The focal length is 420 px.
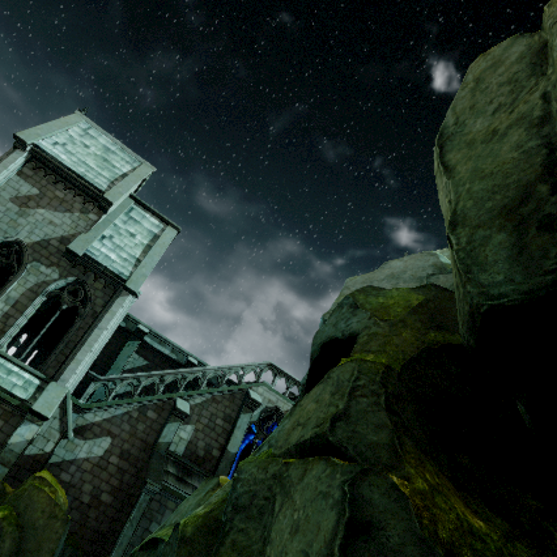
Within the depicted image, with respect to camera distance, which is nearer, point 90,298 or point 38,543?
point 38,543

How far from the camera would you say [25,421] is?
48.3 feet

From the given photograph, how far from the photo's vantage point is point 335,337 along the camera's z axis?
23.7ft

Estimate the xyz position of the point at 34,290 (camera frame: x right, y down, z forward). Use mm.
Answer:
(-10618, 530, 17399)

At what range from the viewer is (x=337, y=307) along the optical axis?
7873 millimetres

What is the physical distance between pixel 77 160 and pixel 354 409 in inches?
833

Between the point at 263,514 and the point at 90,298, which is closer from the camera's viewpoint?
the point at 263,514

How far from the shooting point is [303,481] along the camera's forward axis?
4.16 meters

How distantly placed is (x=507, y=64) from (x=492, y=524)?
608 centimetres

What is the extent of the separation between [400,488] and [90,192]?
20.6 m

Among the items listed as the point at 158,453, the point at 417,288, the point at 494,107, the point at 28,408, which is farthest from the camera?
the point at 158,453

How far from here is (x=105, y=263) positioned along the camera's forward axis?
19.2 metres

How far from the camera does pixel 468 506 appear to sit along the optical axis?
422 centimetres

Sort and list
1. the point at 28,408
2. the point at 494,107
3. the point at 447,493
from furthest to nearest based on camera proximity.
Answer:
the point at 28,408
the point at 494,107
the point at 447,493

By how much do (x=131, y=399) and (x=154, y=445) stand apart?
2233mm

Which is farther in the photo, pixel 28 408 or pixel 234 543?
pixel 28 408

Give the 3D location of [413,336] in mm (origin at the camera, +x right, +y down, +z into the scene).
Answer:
(1925, 831, 6240)

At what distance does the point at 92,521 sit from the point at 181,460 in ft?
13.3

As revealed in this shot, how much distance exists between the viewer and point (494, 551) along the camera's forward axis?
3.45 m

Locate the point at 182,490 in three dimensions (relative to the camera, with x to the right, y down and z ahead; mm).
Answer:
(-4167, 9049, 17859)

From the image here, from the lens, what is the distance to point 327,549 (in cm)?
327

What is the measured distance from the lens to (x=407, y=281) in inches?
504

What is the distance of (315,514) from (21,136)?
21.5m
